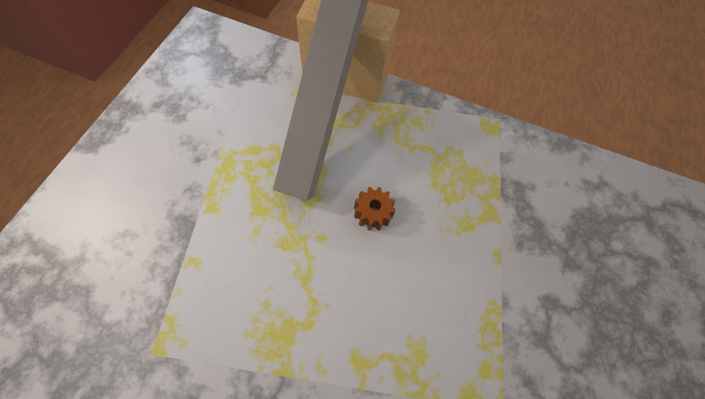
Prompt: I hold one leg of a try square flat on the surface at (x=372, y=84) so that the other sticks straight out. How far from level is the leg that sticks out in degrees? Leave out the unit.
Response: 0

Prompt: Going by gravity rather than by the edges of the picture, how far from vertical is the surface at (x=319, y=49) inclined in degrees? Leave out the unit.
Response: 56

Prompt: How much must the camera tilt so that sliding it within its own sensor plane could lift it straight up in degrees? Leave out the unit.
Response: 66

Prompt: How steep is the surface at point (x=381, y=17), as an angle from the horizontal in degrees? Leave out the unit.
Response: 0

